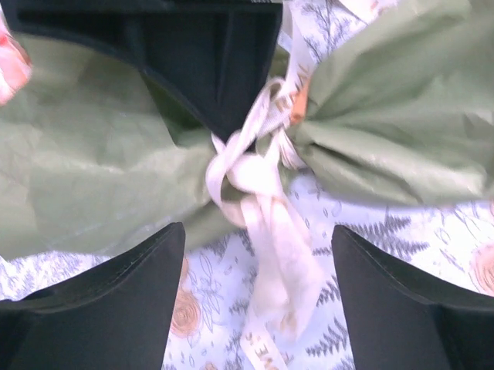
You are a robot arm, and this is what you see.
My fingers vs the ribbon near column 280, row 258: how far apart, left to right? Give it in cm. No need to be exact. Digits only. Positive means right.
1
